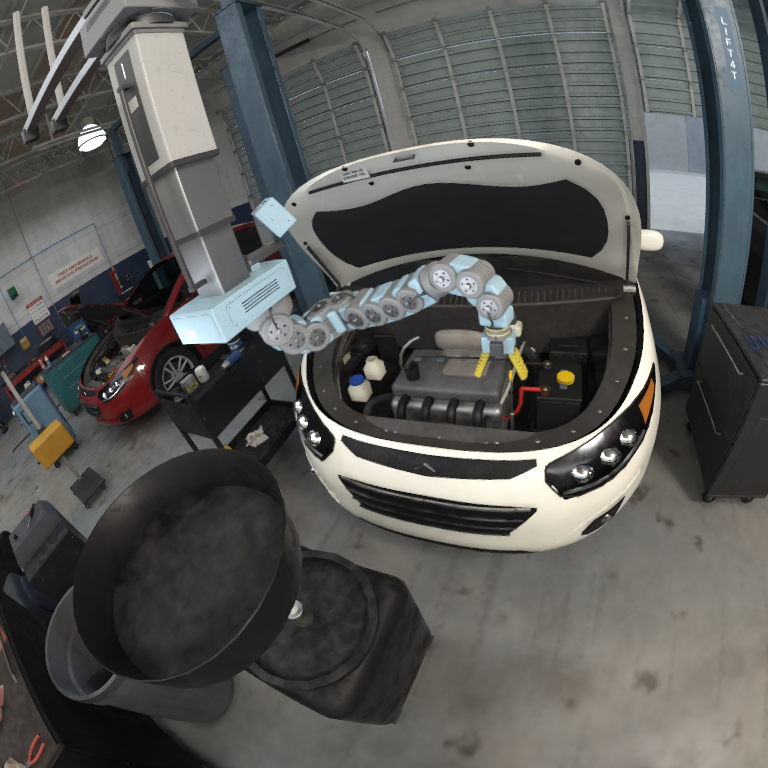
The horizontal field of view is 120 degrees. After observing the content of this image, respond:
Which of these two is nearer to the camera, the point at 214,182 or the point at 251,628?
the point at 251,628

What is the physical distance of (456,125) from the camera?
499.6 centimetres

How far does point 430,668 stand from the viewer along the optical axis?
1246 millimetres

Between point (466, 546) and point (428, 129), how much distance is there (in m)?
6.33

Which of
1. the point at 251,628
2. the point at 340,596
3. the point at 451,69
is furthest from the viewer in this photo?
the point at 451,69

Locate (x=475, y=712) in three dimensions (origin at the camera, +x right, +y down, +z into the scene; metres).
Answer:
(0.369, 1.324, 1.033)

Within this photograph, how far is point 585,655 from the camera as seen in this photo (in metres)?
1.09

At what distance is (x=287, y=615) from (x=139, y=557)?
14.28 inches

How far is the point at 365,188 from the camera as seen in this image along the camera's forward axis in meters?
1.16

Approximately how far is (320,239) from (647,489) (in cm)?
215.4

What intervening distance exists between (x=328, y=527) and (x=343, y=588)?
1.11 meters

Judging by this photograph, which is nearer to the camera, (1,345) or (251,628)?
(251,628)

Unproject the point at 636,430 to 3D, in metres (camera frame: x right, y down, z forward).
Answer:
(0.878, 0.162, 1.065)

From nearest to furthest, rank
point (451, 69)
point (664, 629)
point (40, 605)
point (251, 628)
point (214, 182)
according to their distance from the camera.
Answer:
point (251, 628), point (214, 182), point (664, 629), point (40, 605), point (451, 69)

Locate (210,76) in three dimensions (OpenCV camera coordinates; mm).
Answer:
(-3692, -6544, 5272)

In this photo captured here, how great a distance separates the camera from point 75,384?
423.7 centimetres

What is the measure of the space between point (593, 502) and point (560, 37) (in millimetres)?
6394

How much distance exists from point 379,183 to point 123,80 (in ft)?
2.84

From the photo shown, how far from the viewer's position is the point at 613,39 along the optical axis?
2.96 m

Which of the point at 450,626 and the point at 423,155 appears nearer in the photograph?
the point at 423,155

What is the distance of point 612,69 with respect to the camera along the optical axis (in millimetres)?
3327

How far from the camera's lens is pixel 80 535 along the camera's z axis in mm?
1466

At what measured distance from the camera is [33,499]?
2847 mm
